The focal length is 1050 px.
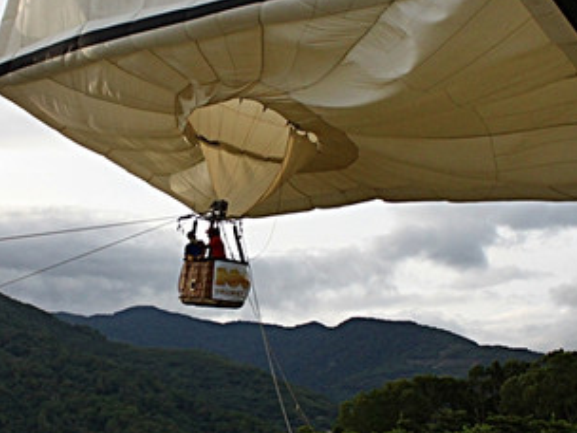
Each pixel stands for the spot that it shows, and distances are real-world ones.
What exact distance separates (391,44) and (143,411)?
151 feet

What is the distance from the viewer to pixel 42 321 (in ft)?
205

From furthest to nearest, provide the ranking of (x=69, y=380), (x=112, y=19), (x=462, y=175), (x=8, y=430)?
(x=69, y=380)
(x=8, y=430)
(x=462, y=175)
(x=112, y=19)

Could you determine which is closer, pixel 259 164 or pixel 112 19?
pixel 112 19

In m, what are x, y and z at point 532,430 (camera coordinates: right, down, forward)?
(8.76, 7.67, 38.17)

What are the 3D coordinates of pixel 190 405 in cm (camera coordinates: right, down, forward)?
(-508, 980, 5451)

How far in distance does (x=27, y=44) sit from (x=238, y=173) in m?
2.83

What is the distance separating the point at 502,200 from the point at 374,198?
157cm

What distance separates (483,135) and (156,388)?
48588 millimetres

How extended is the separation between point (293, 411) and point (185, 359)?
44.4 ft

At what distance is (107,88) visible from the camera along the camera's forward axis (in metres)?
8.51

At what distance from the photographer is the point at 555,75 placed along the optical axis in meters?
7.26

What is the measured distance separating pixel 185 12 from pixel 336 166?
3.68 meters

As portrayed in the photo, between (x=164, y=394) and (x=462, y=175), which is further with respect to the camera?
(x=164, y=394)

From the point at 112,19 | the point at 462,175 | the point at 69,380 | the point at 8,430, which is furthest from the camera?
the point at 69,380

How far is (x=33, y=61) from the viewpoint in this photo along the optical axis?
8636 millimetres

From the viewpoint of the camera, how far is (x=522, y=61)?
7.10 metres

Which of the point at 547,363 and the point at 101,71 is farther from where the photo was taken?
the point at 547,363

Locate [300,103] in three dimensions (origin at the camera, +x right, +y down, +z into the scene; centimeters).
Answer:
(9, -86, 798)

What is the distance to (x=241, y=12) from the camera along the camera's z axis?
23.6ft

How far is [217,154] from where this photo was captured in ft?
35.6

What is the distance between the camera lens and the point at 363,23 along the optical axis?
22.7 ft

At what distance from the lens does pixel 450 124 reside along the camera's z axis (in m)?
8.40
